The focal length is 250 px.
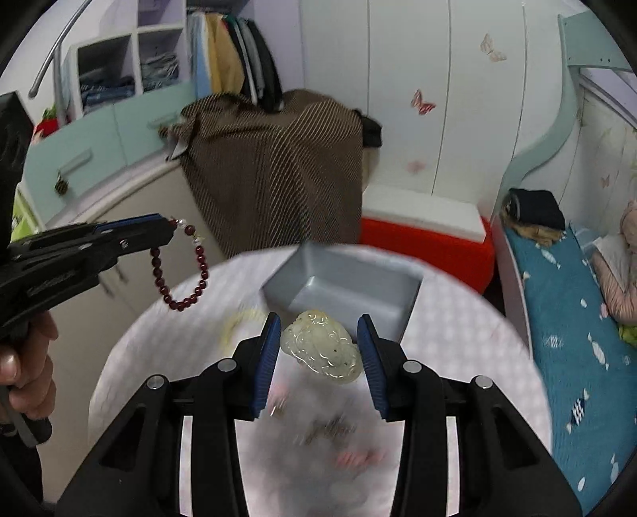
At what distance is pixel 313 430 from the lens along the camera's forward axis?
0.188 meters

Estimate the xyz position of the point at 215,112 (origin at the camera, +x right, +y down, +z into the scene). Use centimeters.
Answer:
(-38.6, -55.0, 74.5)

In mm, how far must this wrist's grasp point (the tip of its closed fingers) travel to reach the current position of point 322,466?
149

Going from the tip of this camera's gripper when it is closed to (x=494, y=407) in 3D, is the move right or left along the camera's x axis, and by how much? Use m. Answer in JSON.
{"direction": "right", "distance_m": 0.051}

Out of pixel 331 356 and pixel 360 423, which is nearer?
pixel 331 356

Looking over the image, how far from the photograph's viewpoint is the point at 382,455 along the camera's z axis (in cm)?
16.2

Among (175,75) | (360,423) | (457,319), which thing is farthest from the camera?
(175,75)

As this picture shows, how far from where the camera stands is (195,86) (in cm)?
71.1

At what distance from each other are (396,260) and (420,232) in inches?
29.44

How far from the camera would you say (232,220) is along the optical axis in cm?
86.9

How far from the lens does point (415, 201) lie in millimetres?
1152

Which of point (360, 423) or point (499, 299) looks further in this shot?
point (499, 299)

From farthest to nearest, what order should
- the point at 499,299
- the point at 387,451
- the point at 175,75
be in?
1. the point at 499,299
2. the point at 175,75
3. the point at 387,451

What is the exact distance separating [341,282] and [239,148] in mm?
545

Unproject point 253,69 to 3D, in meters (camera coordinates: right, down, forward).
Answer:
(-0.301, -0.886, 0.864)

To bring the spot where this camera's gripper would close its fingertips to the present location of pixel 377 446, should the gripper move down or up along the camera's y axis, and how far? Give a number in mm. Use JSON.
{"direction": "down", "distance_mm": 133}

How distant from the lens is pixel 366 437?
0.588 ft

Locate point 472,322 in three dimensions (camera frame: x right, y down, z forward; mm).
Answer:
(196, 80, 262)

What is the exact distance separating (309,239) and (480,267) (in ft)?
2.747

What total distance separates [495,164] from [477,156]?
109mm

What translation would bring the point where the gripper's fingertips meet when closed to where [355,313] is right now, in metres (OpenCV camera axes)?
(0.044, 0.028, 0.160)

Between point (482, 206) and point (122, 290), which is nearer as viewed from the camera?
point (122, 290)

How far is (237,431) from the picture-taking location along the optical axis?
185 millimetres

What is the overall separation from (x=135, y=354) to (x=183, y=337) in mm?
82

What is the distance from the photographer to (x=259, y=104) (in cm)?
99.5

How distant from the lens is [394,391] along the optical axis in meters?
0.067

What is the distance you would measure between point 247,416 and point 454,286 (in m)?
0.328
